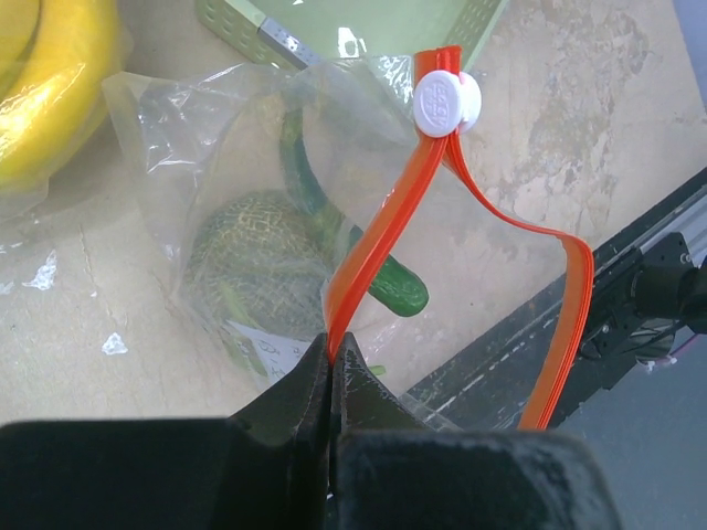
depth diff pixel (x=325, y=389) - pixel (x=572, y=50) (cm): -40.0
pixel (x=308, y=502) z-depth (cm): 6.3
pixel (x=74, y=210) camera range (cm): 31.7
